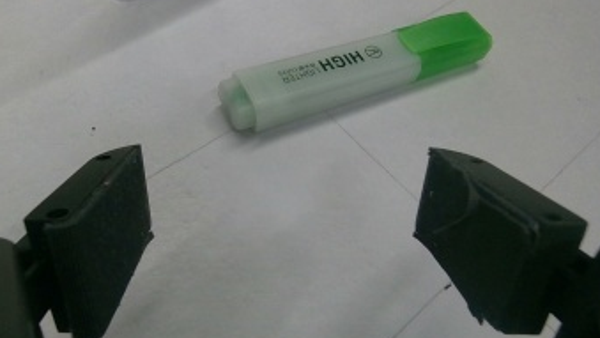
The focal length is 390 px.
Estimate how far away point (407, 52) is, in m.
0.157
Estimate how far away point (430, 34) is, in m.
0.162
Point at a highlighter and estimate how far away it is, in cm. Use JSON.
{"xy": [358, 69], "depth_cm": 15.2}
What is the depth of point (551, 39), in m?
0.187
